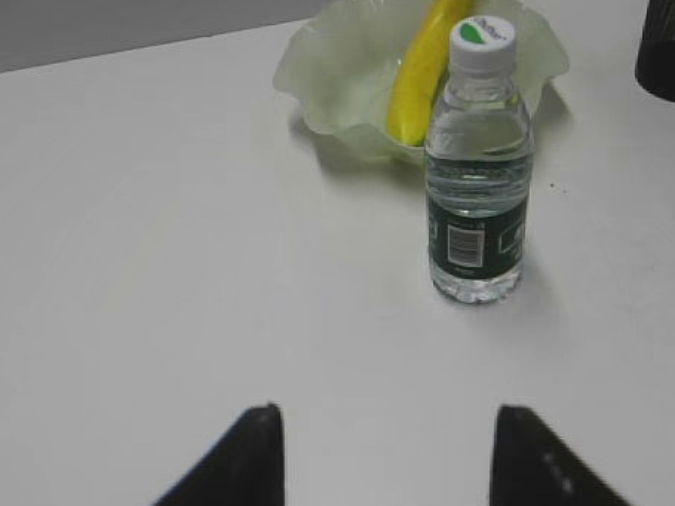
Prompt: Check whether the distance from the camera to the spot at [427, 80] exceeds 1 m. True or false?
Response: False.

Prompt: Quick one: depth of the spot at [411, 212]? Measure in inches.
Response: 20.1

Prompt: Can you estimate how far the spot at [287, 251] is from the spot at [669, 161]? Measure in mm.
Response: 281

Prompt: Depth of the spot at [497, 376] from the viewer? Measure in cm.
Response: 41.1

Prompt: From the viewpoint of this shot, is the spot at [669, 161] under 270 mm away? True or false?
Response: False.

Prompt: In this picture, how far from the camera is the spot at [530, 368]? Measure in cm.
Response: 41.2

